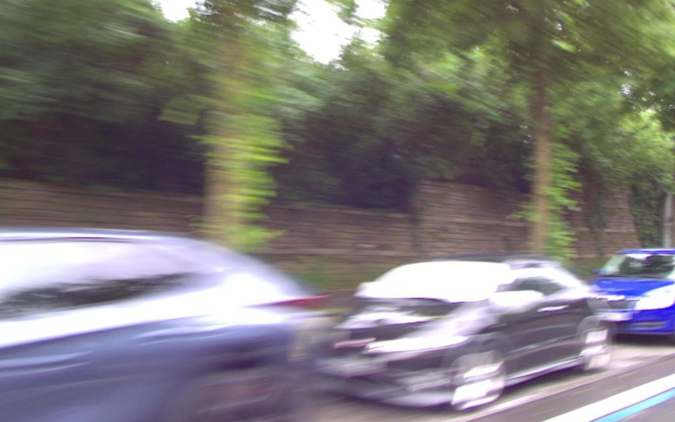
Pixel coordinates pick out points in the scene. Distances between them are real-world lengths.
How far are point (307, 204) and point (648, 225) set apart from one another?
21552 mm

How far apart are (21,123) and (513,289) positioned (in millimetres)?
10011

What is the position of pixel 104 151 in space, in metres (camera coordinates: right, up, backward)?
(-5.03, 1.23, -12.94)

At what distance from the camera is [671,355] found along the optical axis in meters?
8.61

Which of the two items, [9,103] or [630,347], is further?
[9,103]

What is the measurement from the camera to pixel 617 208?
28322mm

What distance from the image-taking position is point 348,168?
19620 millimetres

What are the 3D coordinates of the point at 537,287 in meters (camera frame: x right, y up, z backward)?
(2.23, -0.83, -6.91)

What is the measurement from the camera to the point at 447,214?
19793mm

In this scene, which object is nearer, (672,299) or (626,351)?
(626,351)

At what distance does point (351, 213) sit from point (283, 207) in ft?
7.74

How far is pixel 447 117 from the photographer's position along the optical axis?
15859 mm

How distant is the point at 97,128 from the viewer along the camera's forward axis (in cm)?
1271

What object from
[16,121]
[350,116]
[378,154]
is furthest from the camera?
[378,154]

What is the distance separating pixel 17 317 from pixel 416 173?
16.0m

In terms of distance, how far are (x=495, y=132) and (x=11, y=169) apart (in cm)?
1617

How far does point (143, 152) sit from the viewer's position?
13346mm

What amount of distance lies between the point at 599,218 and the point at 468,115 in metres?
13.5

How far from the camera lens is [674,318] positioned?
9.40 metres

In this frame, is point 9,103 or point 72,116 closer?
point 9,103

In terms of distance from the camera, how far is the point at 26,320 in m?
2.93

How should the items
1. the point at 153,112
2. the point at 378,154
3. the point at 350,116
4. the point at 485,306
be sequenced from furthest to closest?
the point at 378,154, the point at 350,116, the point at 153,112, the point at 485,306

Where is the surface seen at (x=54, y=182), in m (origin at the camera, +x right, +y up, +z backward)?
(-5.46, 0.53, -11.51)
